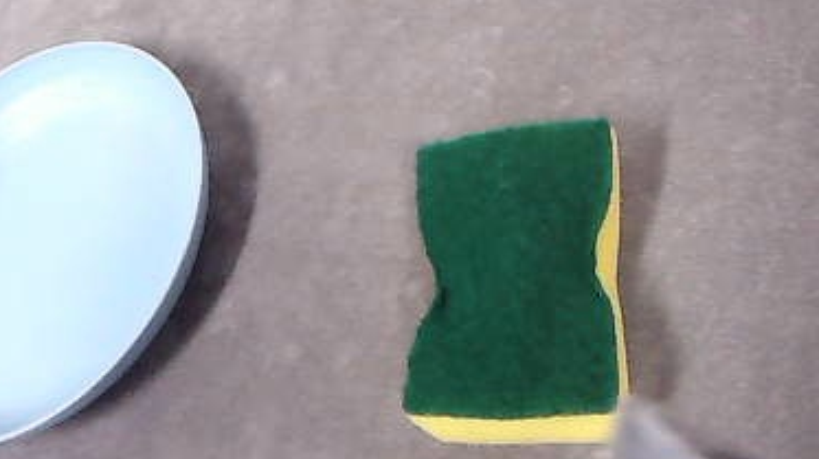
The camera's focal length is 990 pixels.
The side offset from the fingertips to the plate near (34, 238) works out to 4.8 inches left.
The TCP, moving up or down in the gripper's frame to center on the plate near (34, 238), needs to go 4.0 inches down.
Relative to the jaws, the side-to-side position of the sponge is 2.7 inches right.
